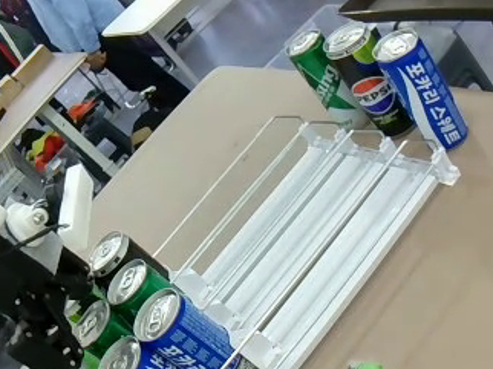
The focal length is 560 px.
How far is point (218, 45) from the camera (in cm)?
371.6
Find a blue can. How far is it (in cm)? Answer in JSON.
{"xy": [403, 57], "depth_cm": 49.8}
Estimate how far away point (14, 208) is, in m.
0.427
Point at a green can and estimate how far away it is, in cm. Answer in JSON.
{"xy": [308, 54], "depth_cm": 62.5}
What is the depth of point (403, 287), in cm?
49.8
